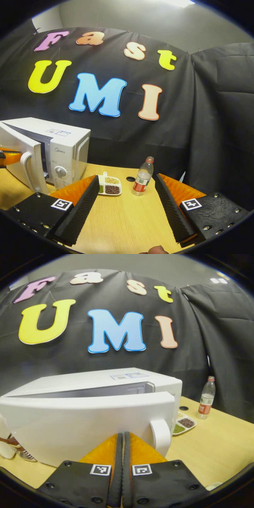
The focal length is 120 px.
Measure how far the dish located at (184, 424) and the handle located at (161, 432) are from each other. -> 15.5 inches.
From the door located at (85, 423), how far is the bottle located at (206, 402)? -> 20.7 inches.
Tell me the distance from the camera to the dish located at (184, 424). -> 16.7 inches.
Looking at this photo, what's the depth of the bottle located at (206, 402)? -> 16.7 inches.
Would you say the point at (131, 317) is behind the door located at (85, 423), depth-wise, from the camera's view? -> Yes.
